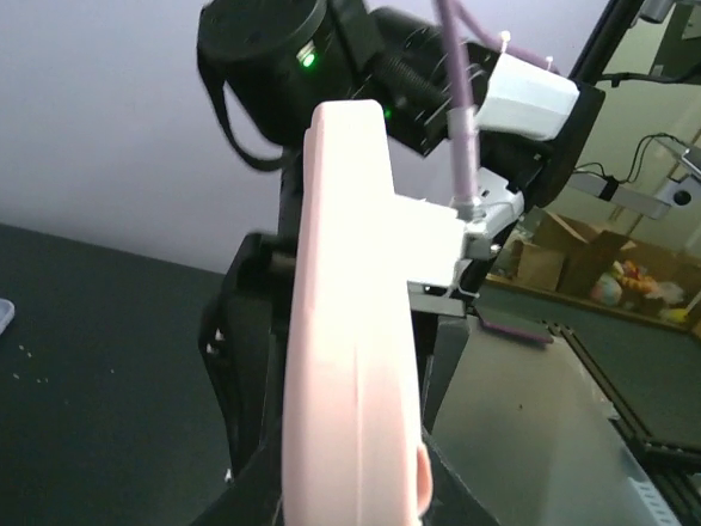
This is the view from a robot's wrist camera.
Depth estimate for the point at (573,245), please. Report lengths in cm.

279.8

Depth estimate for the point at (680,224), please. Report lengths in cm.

276.0

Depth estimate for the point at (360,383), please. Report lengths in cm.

7.0

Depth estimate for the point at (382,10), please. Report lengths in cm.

28.1

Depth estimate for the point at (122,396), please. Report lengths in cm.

47.8

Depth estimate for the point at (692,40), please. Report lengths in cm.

63.5

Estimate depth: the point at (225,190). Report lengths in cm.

72.3

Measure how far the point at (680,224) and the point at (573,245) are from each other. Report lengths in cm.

62.9

